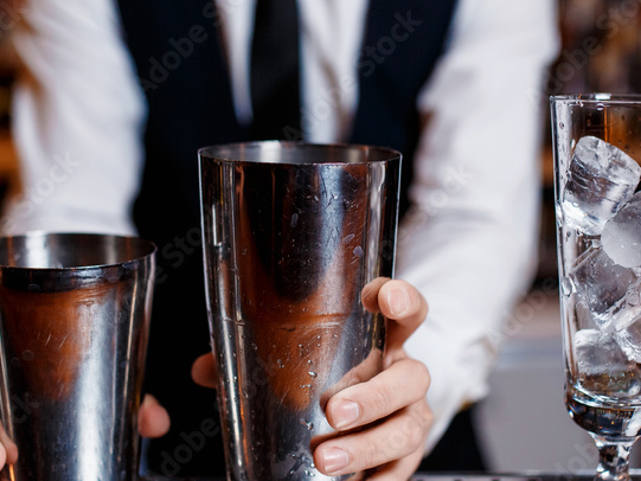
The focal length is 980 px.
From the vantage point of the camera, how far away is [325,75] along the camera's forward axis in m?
1.58

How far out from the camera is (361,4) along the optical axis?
159cm

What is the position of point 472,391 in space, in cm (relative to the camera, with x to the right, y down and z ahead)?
(18, 18, 116)

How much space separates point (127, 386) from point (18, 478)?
0.34 feet

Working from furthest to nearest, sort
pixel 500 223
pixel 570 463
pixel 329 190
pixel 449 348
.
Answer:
pixel 570 463, pixel 500 223, pixel 449 348, pixel 329 190

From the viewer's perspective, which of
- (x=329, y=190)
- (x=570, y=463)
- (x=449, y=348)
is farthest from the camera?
(x=570, y=463)

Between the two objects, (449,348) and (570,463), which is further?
(570,463)

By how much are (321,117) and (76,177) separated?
0.40 m

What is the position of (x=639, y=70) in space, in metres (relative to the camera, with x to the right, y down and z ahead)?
(0.94, -0.50, 2.96)

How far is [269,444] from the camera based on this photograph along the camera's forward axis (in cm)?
71

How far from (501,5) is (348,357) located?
38.0 inches

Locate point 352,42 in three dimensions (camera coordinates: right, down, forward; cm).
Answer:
(5, -32, 158)

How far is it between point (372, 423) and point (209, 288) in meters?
0.16

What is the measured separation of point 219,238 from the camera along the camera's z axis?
70cm

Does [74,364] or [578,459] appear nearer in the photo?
[74,364]

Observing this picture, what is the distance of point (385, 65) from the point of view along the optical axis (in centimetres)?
153

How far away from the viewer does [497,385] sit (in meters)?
2.61

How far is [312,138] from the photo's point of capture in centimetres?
156

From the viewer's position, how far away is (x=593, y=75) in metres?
2.96

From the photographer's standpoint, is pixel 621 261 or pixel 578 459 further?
pixel 578 459

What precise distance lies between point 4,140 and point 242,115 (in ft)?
4.72

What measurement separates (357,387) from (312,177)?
163 mm

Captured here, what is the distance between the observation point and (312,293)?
68 centimetres
